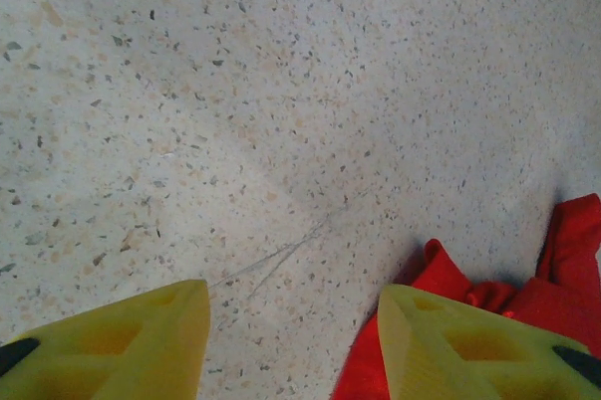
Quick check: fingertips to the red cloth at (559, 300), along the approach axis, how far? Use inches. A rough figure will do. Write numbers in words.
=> five inches
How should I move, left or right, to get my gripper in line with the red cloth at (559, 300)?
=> right
